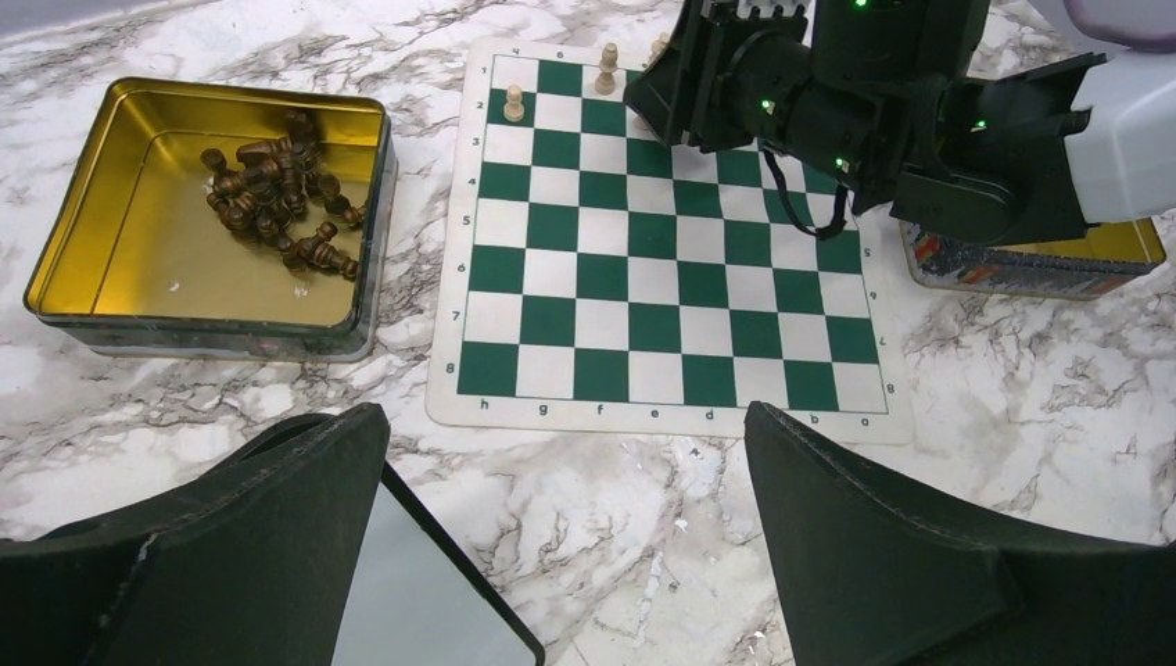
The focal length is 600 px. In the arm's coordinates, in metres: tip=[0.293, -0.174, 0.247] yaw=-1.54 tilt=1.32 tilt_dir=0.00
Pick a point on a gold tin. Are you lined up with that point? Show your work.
Gold tin: pixel (149, 283)
Going straight down, the gripper lands at: (529, 540)
Error right in the image ≈ -0.250 m
Error up in the image ≈ 0.150 m
Image right, in the arm's axes = (cos(yaw), sin(yaw)) = (cos(-1.54), sin(-1.54)) = (0.031, -1.000)
Image up, in the arm's axes = (-sin(yaw), cos(yaw)) = (1.000, 0.031)
Move = error right × image right + error up × image up = -0.250 × (0.031, -1.000) + 0.150 × (1.000, 0.031) = (0.142, 0.255) m
Goal = tip + move = (0.293, -0.174) + (0.142, 0.255) = (0.435, 0.081) m
Length of the move = √(0.142² + 0.255²) = 0.292 m
Lined up (within 0.02 m)? 0.292 ≥ 0.02, so no
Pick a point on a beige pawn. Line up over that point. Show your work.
Beige pawn: pixel (606, 82)
Going straight down, the gripper lands at: (529, 540)
Error right in the image ≈ 0.046 m
Error up in the image ≈ 0.356 m
Image right, in the arm's axes = (cos(yaw), sin(yaw)) = (cos(-1.54), sin(-1.54)) = (0.031, -1.000)
Image up, in the arm's axes = (-sin(yaw), cos(yaw)) = (1.000, 0.031)
Move = error right × image right + error up × image up = 0.046 × (0.031, -1.000) + 0.356 × (1.000, 0.031) = (0.357, -0.035) m
Goal = tip + move = (0.293, -0.174) + (0.357, -0.035) = (0.650, -0.209) m
Length of the move = √(0.357² + (-0.035)²) = 0.359 m
Lined up already (within 0.02 m)? 0.359 ≥ 0.02, so no
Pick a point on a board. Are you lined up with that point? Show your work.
Board: pixel (646, 308)
Going straight down, the gripper lands at: (529, 540)
Error right in the image ≈ 0.075 m
Error up in the image ≈ 0.157 m
Image right, in the arm's axes = (cos(yaw), sin(yaw)) = (cos(-1.54), sin(-1.54)) = (0.031, -1.000)
Image up, in the arm's axes = (-sin(yaw), cos(yaw)) = (1.000, 0.031)
Move = error right × image right + error up × image up = 0.075 × (0.031, -1.000) + 0.157 × (1.000, 0.031) = (0.159, -0.070) m
Goal = tip + move = (0.293, -0.174) + (0.159, -0.070) = (0.452, -0.244) m
Length of the move = √(0.159² + (-0.070)²) = 0.174 m
Lined up (within 0.02 m)? 0.174 ≥ 0.02, so no
